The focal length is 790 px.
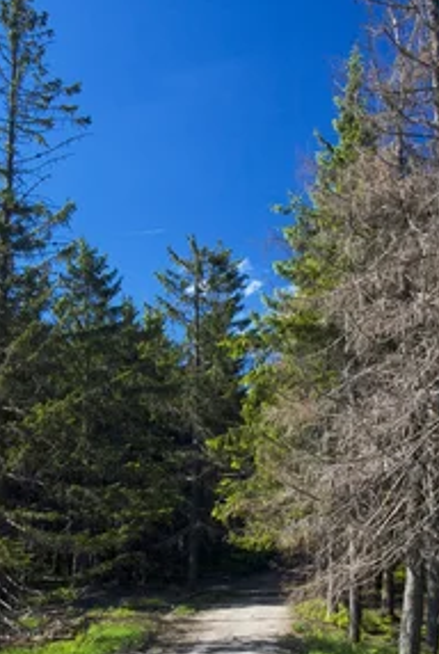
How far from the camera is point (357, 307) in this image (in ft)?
44.1

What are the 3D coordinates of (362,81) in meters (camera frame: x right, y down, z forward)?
(2.53, -4.31, 14.28)

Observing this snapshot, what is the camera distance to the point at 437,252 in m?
12.9

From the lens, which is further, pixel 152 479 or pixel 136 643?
pixel 152 479

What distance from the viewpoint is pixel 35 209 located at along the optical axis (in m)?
20.6

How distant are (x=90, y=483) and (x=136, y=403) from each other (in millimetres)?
5557

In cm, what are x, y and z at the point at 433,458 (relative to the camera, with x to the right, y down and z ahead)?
(375, 232, 1362)

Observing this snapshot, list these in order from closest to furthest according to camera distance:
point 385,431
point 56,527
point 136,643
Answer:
point 385,431 → point 136,643 → point 56,527

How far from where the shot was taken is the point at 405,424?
42.0 feet

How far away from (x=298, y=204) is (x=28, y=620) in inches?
586

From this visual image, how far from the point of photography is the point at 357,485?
45.0ft

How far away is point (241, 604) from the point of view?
30.3m

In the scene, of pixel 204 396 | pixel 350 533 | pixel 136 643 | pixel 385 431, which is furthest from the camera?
pixel 204 396

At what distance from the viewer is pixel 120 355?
3545cm

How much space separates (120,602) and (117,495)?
395 inches

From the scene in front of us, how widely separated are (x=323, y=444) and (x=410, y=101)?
282 inches

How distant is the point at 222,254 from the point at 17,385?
2445 centimetres

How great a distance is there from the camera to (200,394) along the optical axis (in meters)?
39.0

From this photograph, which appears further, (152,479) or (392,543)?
(152,479)

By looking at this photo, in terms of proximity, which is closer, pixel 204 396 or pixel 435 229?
pixel 435 229

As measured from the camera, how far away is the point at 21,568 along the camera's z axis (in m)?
18.1

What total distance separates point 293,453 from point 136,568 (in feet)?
79.5

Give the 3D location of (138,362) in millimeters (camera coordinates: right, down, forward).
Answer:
(-3904, 1763, 38068)
